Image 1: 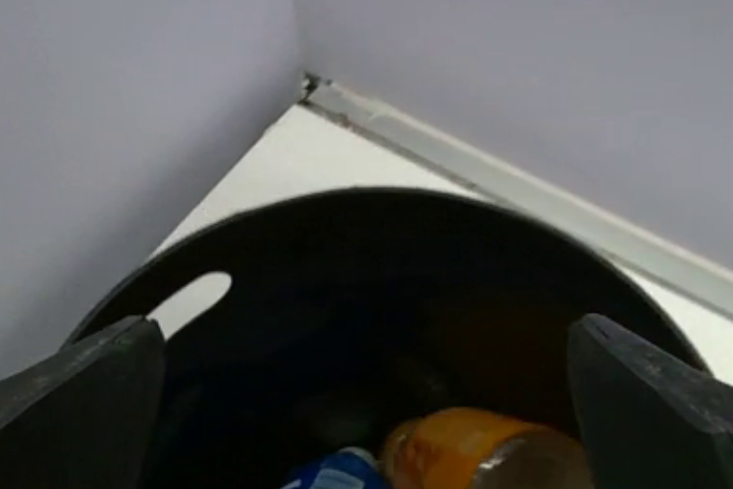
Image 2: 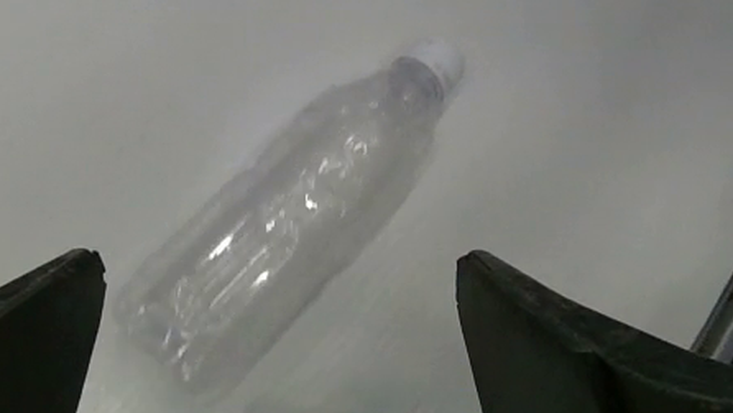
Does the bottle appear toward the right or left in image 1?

Right

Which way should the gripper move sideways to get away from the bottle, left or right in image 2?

Right

